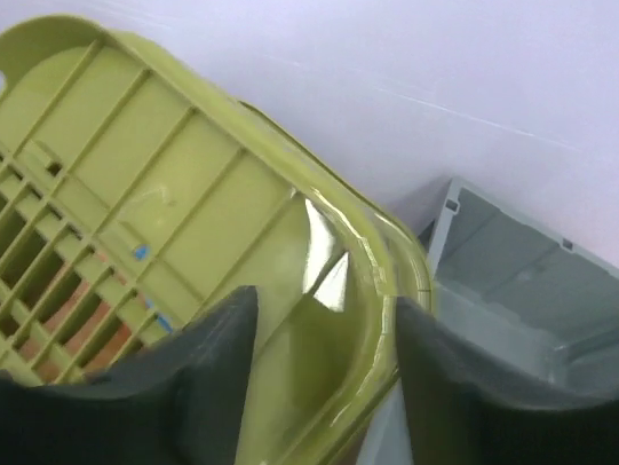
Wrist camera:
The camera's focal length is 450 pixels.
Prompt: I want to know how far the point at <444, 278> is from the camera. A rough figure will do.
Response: Approximately 58cm.

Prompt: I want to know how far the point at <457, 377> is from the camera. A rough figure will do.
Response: Approximately 8cm.

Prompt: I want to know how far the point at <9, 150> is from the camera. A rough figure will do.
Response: Approximately 22cm.

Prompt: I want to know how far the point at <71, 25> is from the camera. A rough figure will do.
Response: Approximately 21cm.

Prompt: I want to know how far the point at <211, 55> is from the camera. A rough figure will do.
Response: Approximately 39cm.

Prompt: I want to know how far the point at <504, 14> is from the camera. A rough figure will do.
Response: Approximately 34cm.

